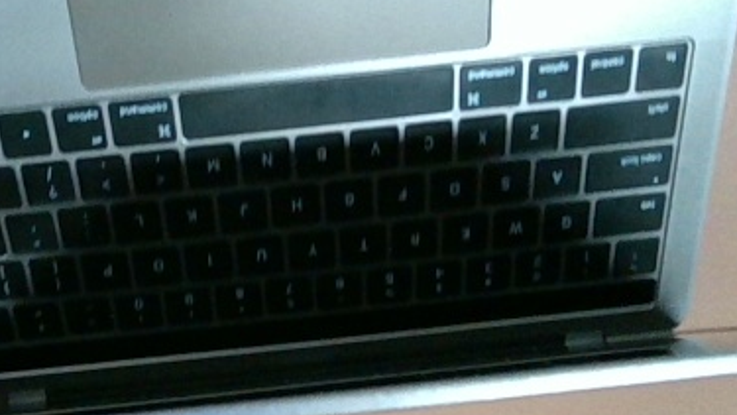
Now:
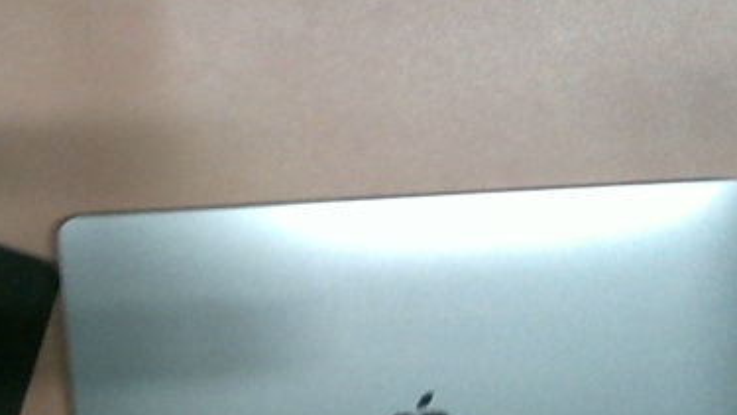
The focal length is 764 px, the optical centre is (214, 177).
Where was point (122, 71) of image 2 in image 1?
out of view
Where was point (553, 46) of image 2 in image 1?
out of view
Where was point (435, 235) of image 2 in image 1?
out of view
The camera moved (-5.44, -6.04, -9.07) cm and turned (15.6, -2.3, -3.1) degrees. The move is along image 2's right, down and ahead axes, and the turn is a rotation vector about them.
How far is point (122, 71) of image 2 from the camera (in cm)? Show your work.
Same point in image 1: out of view, so can't triangulate
Depth by eye ~ 33.1 cm
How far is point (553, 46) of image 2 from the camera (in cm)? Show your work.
Same point in image 1: out of view, so can't triangulate
Depth by eye ~ 32.6 cm
